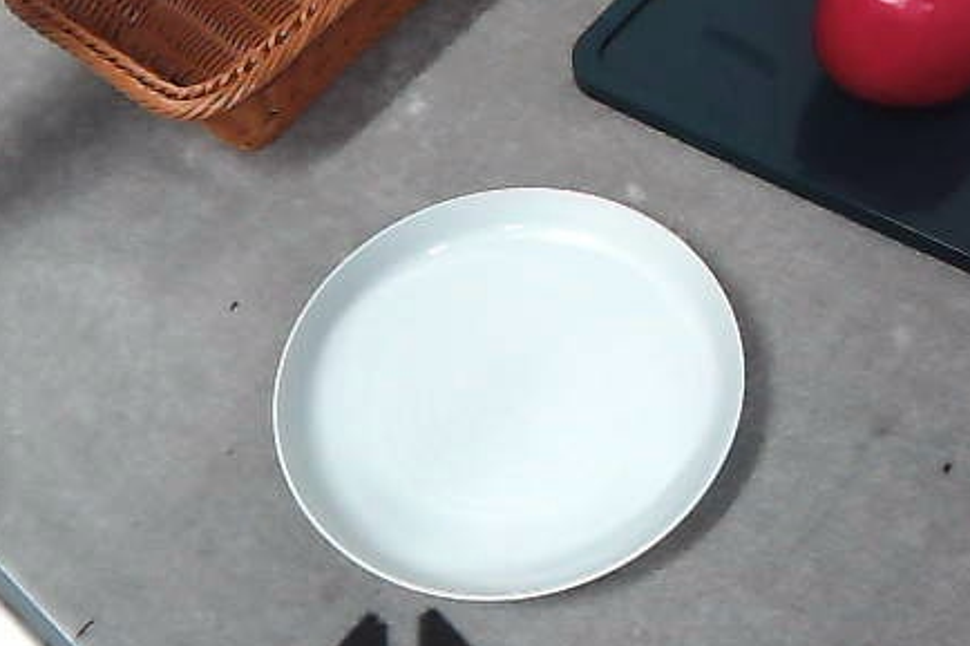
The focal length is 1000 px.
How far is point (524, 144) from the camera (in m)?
0.47
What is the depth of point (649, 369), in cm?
39.6
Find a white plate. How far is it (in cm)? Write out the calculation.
Pixel: (506, 407)
Endpoints: (276, 393), (740, 393)
Size in pixels = 740 - 276 = 464 px
Actual size: about 18.3 cm
Distance from the camera = focal length * actual size / size in pixels = 1000 * 18.3 / 464 = 39.4 cm
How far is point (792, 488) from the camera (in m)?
0.36
